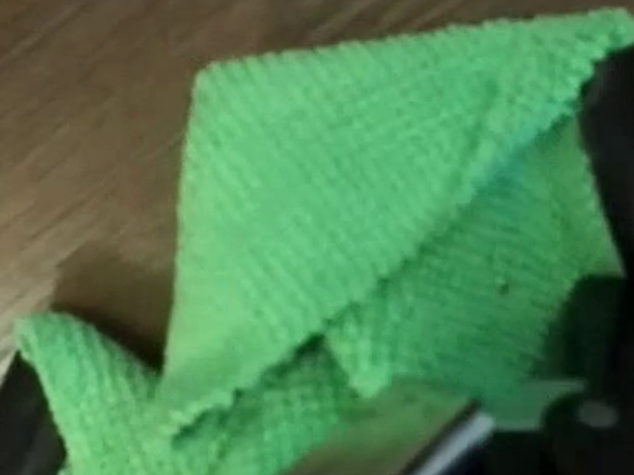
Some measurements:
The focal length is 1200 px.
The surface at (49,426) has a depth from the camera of 190mm.
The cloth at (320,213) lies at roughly 153mm from the camera.
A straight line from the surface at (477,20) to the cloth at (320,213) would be 32mm long.
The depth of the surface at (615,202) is 153mm.
